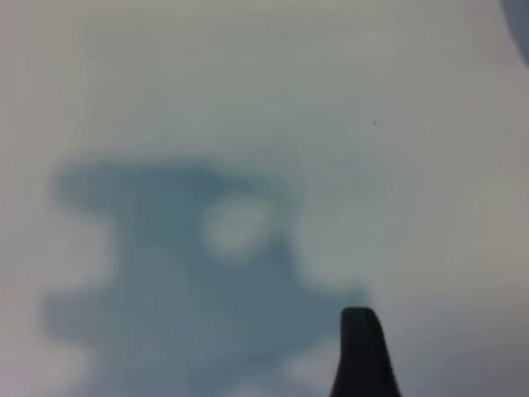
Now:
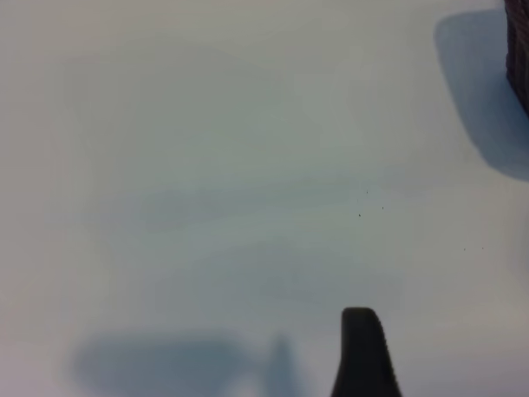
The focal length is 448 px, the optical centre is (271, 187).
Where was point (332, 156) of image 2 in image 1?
[354, 87]
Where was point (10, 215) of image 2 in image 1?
out of view
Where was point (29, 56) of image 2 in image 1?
out of view
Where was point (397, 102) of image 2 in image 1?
[437, 20]
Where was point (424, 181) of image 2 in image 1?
[458, 124]
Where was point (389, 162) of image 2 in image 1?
[420, 99]
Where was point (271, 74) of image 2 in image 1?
out of view
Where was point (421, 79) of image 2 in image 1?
out of view
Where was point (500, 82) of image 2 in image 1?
out of view
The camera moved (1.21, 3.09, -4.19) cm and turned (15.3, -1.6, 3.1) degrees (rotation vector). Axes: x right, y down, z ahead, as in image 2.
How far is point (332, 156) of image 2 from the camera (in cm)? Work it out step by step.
Same point in image 1: (354, 87)
Lens distortion: small
With the camera's turn undone = (354, 87) rotated by (-15.3, 1.6, -3.1) degrees = (363, 203)
Disparity in y = 203 - 156 = 47 px
Pixels from centre = 203 - 187 = 16 px
Depth = (focal length × move down - pixels from centre × move ahead) / disparity = (448 × 3.09 - 16 × (-4.19)) / 47 = (1384.32 - (-67.04)) / 47 = 1451.36 / 47 = 30.9 cm
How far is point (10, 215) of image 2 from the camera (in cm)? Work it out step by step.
Same point in image 1: out of view, so can't triangulate
Depth by eye ≈ 29.8 cm
